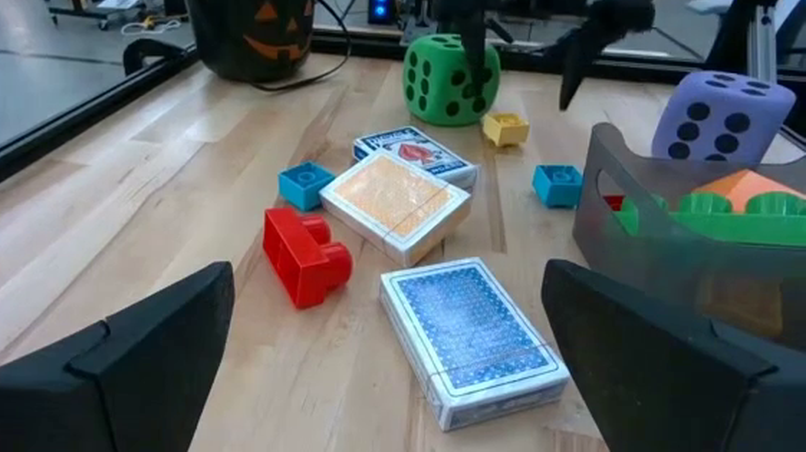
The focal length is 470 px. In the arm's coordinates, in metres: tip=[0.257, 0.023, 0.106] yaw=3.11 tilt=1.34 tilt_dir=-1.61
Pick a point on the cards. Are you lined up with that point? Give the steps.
Cards: at (474, 337)
Where the gripper would land if it went straight down: below the picture
Error right in the picture ~ 0.057 m
Error up in the picture ~ 0.082 m
Picture right, in the arm's axes = (cos(yaw), sin(yaw)) = (cos(3.11), sin(3.11)) = (-1.000, 0.032)
Picture up, in the arm's axes = (-sin(yaw), cos(yaw)) = (-0.032, -1.000)
Move = error right * picture right + error up * picture up = 0.057 * (-1.000, 0.032) + 0.082 * (-0.032, -1.000) = (-0.060, -0.080) m
Goal = tip + move = (0.257, 0.023) + (-0.060, -0.080) = (0.197, -0.057) m
Distance to move = sqrt((-0.060)**2 + (-0.080)**2) = 0.100 m
Lined up (within 0.02 m)? 0.100 >= 0.02, so no
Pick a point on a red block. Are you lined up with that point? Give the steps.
Red block: at (306, 251)
Where the gripper would land if it went straight down: below the picture
Error right in the picture ~ -0.034 m
Error up in the picture ~ 0.134 m
Picture right, in the arm's axes = (cos(yaw), sin(yaw)) = (cos(3.11), sin(3.11)) = (-1.000, 0.032)
Picture up, in the arm's axes = (-sin(yaw), cos(yaw)) = (-0.032, -1.000)
Move = error right * picture right + error up * picture up = -0.034 * (-1.000, 0.032) + 0.134 * (-0.032, -1.000) = (0.030, -0.135) m
Goal = tip + move = (0.257, 0.023) + (0.030, -0.135) = (0.287, -0.112) m
Distance to move = sqrt(0.030**2 + (-0.135)**2) = 0.138 m
Lined up (within 0.02 m)? 0.138 >= 0.02, so no
